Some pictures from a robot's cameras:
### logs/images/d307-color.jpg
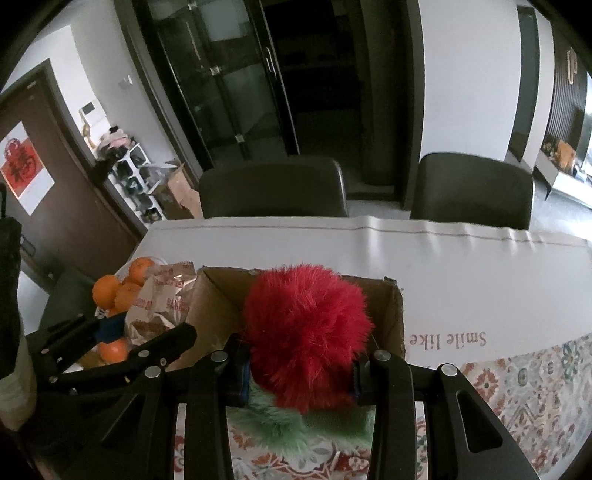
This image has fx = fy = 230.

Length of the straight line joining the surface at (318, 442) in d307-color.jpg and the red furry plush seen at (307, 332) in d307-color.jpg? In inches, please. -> 11.3
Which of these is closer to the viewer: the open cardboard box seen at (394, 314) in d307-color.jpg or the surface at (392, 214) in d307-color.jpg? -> open cardboard box seen at (394, 314) in d307-color.jpg
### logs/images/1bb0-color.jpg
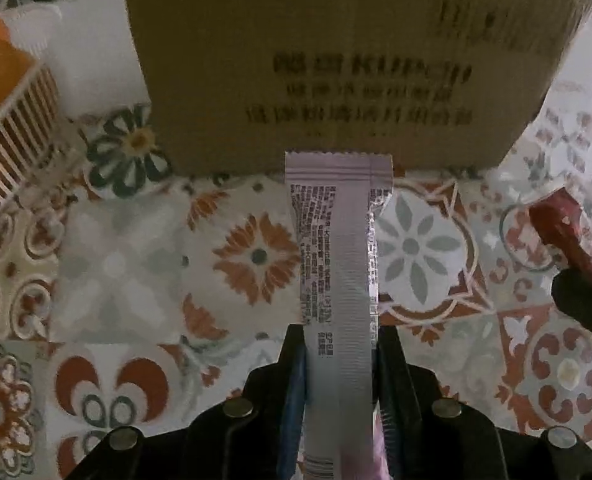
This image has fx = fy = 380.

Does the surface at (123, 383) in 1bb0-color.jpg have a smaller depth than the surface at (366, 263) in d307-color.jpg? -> yes
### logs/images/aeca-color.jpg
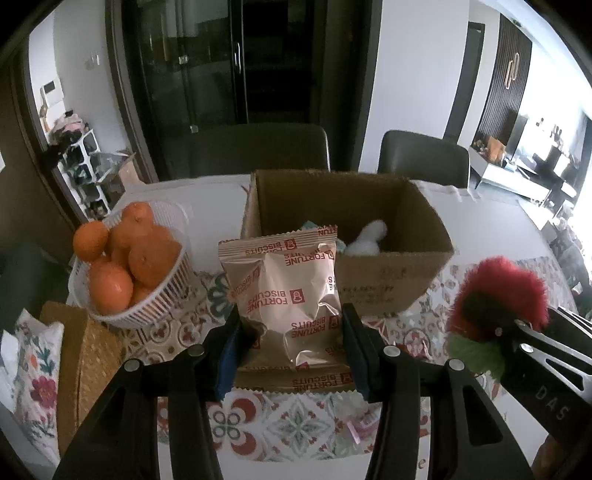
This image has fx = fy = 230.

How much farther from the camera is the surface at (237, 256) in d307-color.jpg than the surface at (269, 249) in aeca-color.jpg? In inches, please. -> 14.0
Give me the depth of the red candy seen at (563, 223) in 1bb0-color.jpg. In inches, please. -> 5.0
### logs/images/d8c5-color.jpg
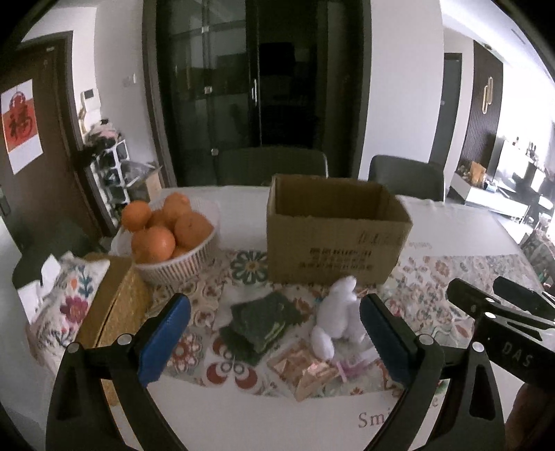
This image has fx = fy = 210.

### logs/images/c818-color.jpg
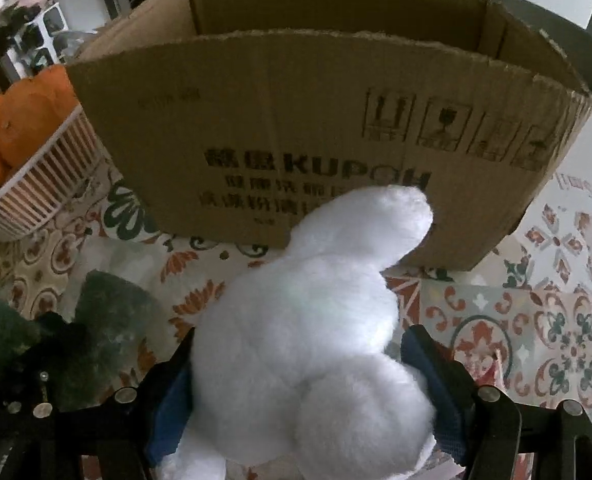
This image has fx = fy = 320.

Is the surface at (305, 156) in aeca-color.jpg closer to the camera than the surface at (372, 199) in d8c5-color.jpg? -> no
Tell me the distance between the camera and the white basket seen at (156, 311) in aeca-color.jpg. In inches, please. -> 11.2
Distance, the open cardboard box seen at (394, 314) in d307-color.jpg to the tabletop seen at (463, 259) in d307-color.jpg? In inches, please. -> 10.8
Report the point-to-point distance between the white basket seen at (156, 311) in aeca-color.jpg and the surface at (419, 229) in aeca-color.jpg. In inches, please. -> 15.6
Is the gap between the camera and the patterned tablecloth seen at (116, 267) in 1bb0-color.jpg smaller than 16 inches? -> yes
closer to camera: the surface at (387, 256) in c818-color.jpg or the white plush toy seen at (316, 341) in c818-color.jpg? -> white plush toy seen at (316, 341) in c818-color.jpg
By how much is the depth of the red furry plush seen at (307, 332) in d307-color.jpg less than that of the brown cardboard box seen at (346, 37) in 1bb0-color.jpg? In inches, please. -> 3.2
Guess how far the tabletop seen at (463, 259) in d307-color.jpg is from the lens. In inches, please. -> 14.1
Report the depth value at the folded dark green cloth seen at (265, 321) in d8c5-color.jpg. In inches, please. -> 12.1
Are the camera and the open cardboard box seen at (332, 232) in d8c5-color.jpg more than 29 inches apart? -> no
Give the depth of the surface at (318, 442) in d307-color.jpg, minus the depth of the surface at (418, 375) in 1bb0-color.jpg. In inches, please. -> 5.8
